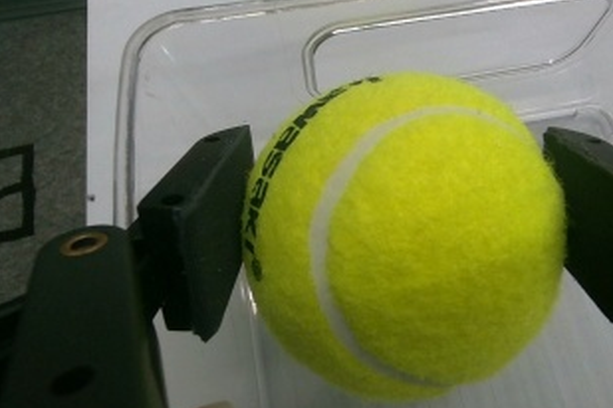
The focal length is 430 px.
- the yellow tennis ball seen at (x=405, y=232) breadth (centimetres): 5.4
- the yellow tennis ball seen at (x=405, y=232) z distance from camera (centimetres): 5.8
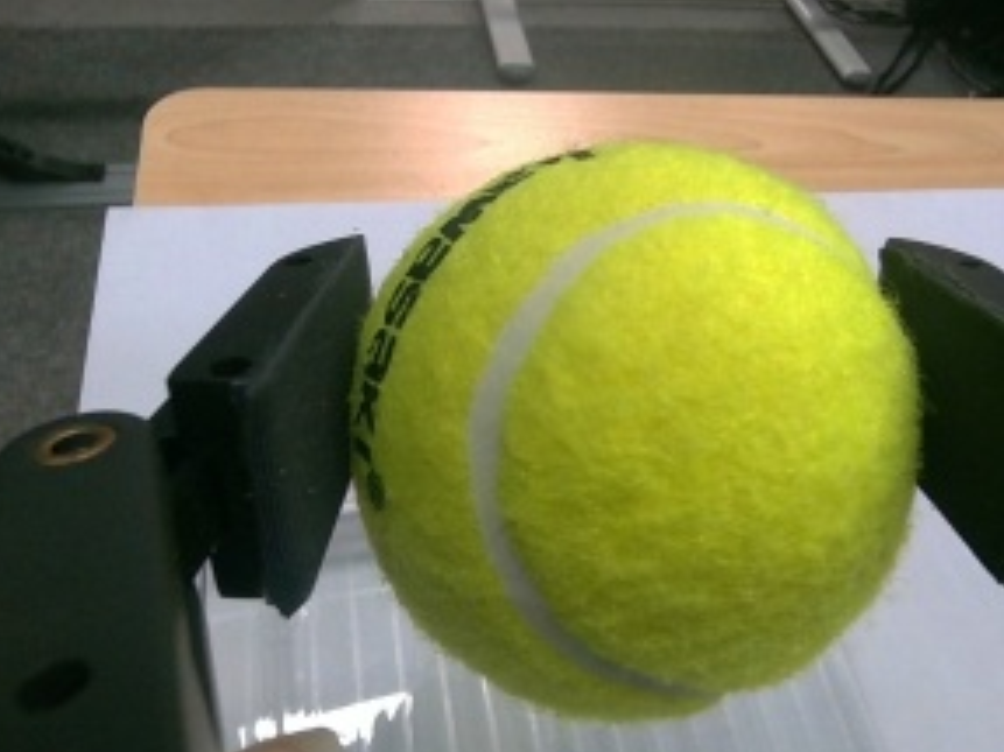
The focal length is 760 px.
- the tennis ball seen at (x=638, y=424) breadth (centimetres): 5.5
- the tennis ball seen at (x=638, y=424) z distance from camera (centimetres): 5.9
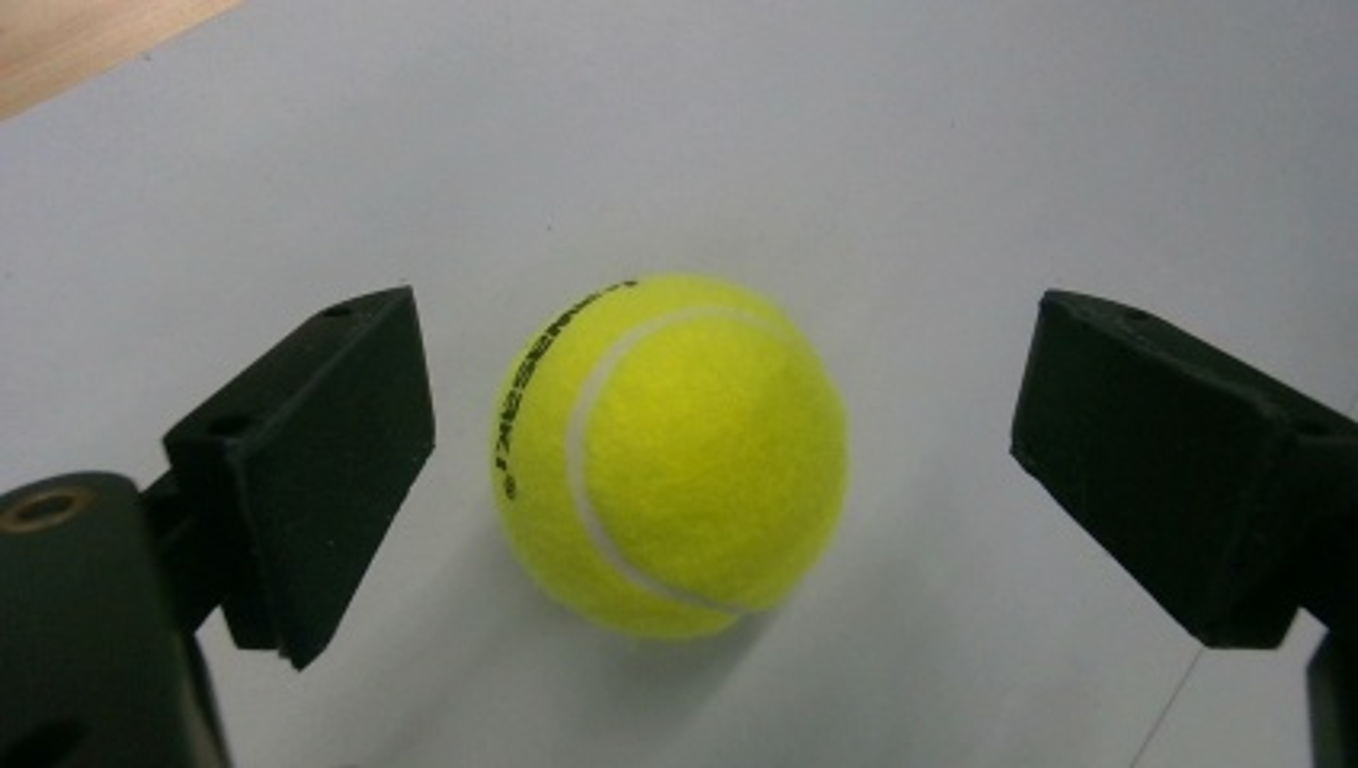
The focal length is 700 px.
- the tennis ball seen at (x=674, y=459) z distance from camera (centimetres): 10.2
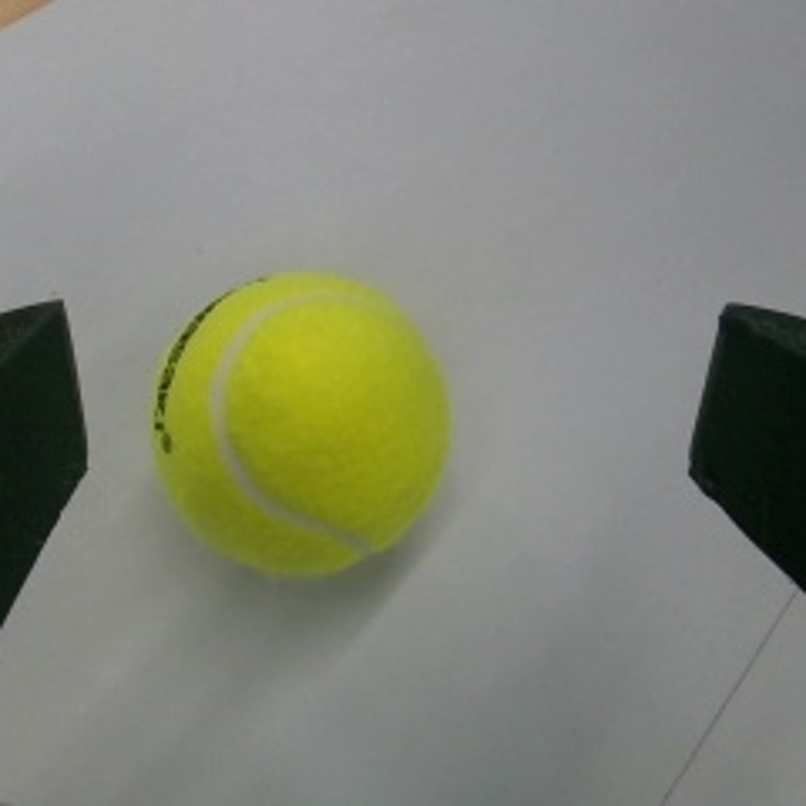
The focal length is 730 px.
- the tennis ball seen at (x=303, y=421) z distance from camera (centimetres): 13.5
